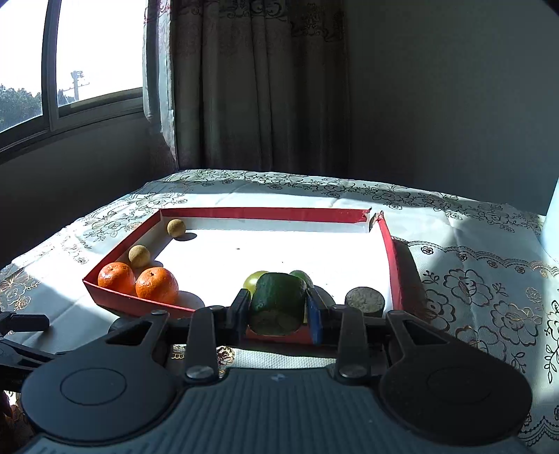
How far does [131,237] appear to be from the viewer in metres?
0.311

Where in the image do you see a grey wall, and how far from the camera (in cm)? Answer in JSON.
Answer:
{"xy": [454, 97], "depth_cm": 80.0}

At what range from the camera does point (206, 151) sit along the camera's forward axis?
0.769 m

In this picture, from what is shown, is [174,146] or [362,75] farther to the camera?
[362,75]

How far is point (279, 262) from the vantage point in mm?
299

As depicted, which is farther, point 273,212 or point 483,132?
point 483,132

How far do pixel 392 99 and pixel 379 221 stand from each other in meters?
0.978

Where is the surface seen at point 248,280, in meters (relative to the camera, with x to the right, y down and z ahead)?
(-0.025, 0.043, 0.234)

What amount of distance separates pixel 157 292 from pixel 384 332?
20.2 cm

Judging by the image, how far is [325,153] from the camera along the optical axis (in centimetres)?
117.9

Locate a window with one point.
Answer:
(70,77)

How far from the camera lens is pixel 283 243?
13.03 inches

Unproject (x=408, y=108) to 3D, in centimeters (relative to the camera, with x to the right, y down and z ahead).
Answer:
(58.5, -55.0, 95.7)

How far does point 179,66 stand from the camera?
24.41 inches

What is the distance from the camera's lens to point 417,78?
34.30 inches

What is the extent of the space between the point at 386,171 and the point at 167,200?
3.291ft

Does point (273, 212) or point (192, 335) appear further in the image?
point (273, 212)

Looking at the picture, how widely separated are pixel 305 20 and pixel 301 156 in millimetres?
647

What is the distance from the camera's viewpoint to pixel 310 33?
0.887 metres
